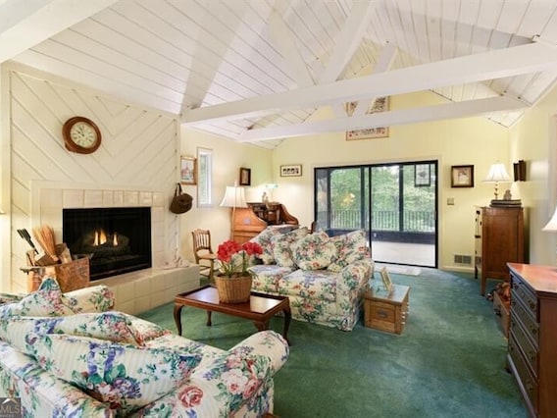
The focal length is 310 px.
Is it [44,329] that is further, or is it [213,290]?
[213,290]

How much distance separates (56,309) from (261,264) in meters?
2.66

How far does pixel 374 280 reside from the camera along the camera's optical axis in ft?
14.6

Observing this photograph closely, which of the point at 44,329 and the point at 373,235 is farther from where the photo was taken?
the point at 373,235

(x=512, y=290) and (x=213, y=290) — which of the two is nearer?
(x=512, y=290)

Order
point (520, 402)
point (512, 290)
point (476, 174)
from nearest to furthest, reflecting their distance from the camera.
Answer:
point (520, 402)
point (512, 290)
point (476, 174)

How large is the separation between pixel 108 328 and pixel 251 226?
472 cm

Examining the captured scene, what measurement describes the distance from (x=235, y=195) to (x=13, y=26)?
383cm

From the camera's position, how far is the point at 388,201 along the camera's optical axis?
20.3ft

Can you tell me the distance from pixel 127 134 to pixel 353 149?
432cm

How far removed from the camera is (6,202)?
9.13 ft

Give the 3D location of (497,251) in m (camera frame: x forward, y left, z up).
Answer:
(4.05, -2.85, -0.55)

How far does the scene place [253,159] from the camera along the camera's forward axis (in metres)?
6.75

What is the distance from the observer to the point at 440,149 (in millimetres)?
5671

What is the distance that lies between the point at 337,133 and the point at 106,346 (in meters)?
6.16

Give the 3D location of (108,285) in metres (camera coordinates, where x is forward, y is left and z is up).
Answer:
(3.35, 1.87, -0.83)

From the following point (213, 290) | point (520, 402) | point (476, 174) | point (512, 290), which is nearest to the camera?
point (520, 402)

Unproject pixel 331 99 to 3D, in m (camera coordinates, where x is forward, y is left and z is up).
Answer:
(3.44, -0.59, 1.22)

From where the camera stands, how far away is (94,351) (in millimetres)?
996

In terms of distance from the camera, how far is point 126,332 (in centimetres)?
121

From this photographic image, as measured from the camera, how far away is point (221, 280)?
2580 millimetres

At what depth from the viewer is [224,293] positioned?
2589 millimetres

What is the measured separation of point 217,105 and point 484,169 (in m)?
4.61
